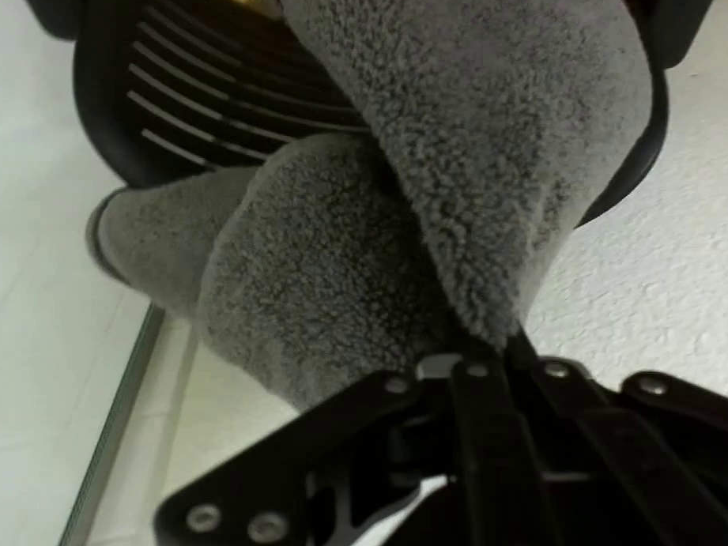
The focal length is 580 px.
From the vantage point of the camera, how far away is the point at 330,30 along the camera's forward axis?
14.8 cm

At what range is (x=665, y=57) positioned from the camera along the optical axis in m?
0.500

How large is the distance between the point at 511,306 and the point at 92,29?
0.462 m

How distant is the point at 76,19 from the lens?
516mm

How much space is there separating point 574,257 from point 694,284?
0.099 m

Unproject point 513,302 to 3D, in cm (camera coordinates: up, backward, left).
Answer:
(-0.7, -13.9, -3.6)

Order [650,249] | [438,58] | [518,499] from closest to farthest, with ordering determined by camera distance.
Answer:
[518,499]
[438,58]
[650,249]

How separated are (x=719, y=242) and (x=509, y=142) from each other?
44.1cm

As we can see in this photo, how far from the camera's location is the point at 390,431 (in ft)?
0.370

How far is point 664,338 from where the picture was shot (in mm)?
437

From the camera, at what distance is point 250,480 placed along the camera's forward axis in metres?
0.092

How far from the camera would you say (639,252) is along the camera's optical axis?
50.7cm

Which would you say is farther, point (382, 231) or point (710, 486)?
point (382, 231)

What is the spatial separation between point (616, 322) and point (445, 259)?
0.371 m

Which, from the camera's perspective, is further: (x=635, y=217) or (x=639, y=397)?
(x=635, y=217)

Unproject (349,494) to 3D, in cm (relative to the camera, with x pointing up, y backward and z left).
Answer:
(-4.1, -10.6, 0.3)

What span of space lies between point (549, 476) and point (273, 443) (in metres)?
0.047

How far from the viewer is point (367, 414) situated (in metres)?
0.110

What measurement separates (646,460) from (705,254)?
469 millimetres

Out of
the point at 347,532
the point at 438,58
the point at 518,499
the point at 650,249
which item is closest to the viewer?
the point at 518,499

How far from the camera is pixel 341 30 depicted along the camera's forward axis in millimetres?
147

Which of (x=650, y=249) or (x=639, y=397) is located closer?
(x=639, y=397)

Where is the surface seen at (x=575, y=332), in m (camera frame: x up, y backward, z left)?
(-0.048, -0.466, -0.172)
